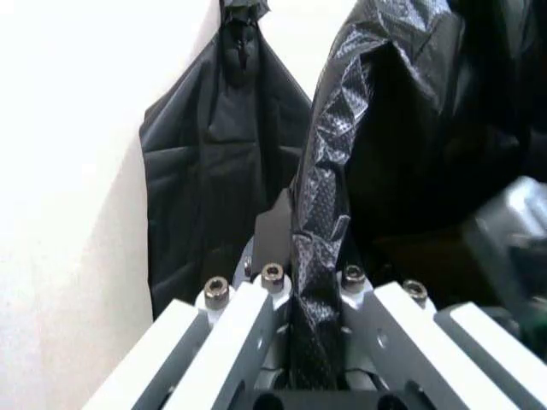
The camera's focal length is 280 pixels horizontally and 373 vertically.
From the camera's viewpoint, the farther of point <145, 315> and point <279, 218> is point <145, 315>.
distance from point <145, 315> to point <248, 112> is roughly 26.8 cm
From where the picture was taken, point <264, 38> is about 39.1 cm away.
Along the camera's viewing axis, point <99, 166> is 34.9 cm out.
